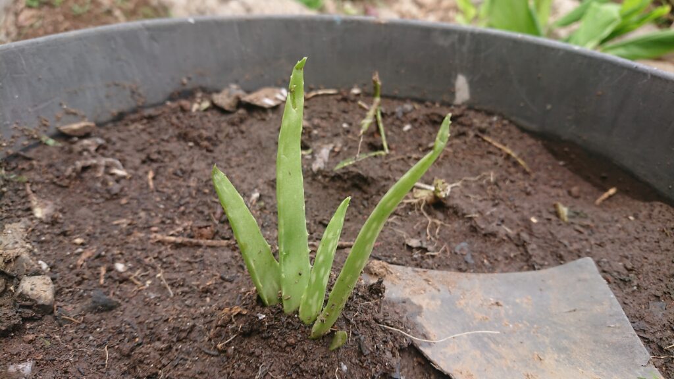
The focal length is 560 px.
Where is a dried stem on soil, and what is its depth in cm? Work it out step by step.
Location: (440, 340)
Edge pixels: (377, 324), (500, 333)
Apparent span = √((500 - 377)² + (333 - 324)²) = 123 px
Real span ≈ 5.9 cm
Depth = focal length × real span / apparent span = 560 × 5.9 / 123 = 26.9 cm
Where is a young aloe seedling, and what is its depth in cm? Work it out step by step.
Location: (295, 234)
Edge pixels: (305, 58), (312, 337)
Apparent span = √((312 - 305)² + (337 - 58)²) = 279 px
Real span ≈ 10.9 cm
Depth = focal length × real span / apparent span = 560 × 10.9 / 279 = 21.9 cm
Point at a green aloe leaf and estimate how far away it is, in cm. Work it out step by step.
Location: (292, 195)
Edge pixels: (292, 310), (299, 62)
Apparent span = √((299 - 292)² + (310 - 62)²) = 248 px
Real span ≈ 9.8 cm
Depth = focal length × real span / apparent span = 560 × 9.8 / 248 = 22.1 cm
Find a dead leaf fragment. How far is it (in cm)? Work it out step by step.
Location: (266, 97)
Edge pixels: (241, 101), (287, 95)
Apparent span = √((287 - 241)² + (101 - 95)²) = 46 px
Real span ≈ 3.3 cm
Depth = focal length × real span / apparent span = 560 × 3.3 / 46 = 40.2 cm
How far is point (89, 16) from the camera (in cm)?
54.4
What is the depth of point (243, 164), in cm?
36.0
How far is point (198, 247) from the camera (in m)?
0.31
